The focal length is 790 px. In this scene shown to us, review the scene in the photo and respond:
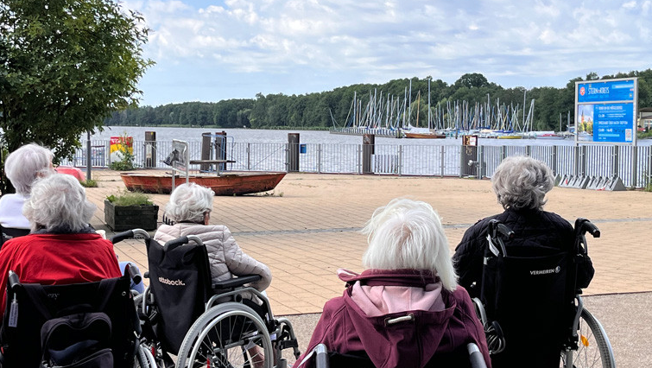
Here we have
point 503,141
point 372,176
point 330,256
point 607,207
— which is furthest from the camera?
point 503,141

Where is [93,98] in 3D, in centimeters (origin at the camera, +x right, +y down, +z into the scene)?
(-307, -114, 1047)

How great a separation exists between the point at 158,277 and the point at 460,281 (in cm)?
155

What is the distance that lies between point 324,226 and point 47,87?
4.75 meters

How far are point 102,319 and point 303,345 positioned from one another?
8.81 feet

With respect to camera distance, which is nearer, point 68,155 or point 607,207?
point 68,155

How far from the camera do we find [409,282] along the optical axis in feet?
7.82

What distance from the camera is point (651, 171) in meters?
22.8

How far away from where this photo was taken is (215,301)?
169 inches

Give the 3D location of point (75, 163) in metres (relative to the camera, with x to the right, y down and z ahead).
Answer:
(-10.83, -0.88, 34.29)

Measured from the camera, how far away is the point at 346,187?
22.6m

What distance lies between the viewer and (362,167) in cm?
3318

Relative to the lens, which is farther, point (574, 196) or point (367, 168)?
point (367, 168)

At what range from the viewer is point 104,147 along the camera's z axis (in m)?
31.9

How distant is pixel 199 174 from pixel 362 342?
57.6 feet

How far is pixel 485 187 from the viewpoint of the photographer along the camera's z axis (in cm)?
2342

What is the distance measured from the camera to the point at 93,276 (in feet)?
10.8

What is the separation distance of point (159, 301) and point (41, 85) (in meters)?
6.71

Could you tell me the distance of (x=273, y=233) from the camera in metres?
11.6

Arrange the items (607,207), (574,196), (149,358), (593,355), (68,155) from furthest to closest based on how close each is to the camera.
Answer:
(574,196), (607,207), (68,155), (593,355), (149,358)

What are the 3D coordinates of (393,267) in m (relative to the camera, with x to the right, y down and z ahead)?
(0.20, 0.25, 2.41)

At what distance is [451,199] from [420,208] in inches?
655
